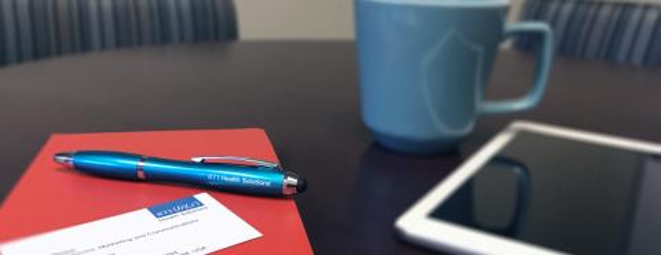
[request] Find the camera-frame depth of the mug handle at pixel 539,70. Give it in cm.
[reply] Depth: 64.5 cm.
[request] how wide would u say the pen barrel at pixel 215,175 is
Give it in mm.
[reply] roughly 13 mm
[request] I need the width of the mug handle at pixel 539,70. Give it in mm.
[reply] It's about 38 mm across.
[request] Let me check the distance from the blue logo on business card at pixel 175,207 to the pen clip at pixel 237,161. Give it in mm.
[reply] Around 65 mm, point to point.
